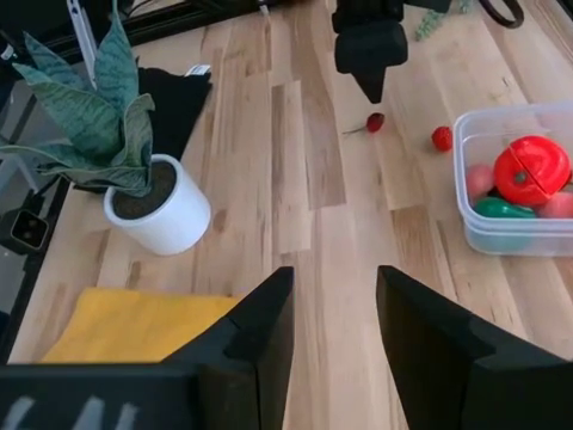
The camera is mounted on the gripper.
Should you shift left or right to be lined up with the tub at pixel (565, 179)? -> Right
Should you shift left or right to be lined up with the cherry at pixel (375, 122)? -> Right
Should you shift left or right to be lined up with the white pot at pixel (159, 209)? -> Left
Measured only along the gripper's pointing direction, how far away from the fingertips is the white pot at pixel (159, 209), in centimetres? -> Roughly 27.8 centimetres
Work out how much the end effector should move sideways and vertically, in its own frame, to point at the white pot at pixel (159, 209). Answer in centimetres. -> 16.0 centimetres to the left, 7.8 centimetres down
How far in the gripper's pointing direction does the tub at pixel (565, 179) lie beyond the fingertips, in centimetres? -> Roughly 22.0 centimetres
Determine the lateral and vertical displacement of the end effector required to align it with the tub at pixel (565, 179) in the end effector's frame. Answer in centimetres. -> 21.0 centimetres to the right, 3.0 centimetres down
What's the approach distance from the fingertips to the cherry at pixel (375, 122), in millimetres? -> Roughly 386 millimetres
